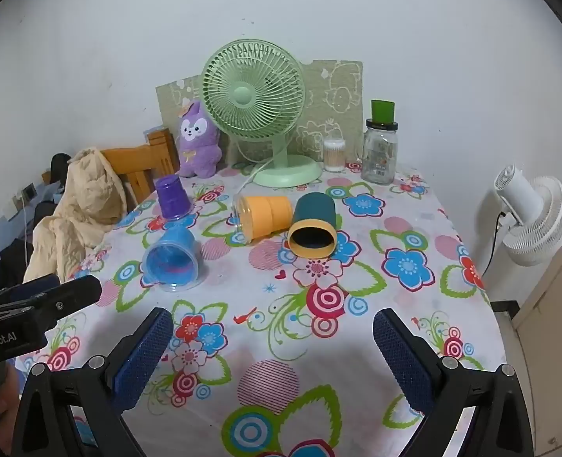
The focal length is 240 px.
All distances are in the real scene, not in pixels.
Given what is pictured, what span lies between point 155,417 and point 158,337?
0.560ft

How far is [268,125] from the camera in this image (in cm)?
43.4

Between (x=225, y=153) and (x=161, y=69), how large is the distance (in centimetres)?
35.6

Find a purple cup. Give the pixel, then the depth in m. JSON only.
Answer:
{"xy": [172, 196], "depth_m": 0.441}

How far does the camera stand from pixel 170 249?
35.0 centimetres

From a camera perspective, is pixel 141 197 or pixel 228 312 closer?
pixel 228 312

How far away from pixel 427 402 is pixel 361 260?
0.914ft

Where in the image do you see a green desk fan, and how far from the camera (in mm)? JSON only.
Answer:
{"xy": [254, 102], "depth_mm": 396}

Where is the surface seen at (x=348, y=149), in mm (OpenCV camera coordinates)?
(187, -217, 621)

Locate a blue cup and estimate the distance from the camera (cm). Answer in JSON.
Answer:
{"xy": [172, 256], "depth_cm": 34.9}

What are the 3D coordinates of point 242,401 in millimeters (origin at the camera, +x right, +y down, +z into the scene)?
(-35, 161, 181)

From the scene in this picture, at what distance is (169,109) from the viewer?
629mm

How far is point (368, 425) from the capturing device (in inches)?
5.87

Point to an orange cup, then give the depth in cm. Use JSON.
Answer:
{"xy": [264, 216], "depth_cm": 35.2}

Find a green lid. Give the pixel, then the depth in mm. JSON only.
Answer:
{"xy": [383, 112], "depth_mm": 434}

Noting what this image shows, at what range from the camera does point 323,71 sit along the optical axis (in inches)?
20.22

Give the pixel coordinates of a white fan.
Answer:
(533, 216)

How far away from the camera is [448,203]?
0.64 metres

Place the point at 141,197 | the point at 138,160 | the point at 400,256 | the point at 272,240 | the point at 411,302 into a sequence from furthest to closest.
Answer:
the point at 141,197 > the point at 138,160 > the point at 272,240 > the point at 400,256 > the point at 411,302

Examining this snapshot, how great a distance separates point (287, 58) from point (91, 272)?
528 mm

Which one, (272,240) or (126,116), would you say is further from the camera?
(126,116)

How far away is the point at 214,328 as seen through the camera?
0.25 meters

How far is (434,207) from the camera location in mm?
425
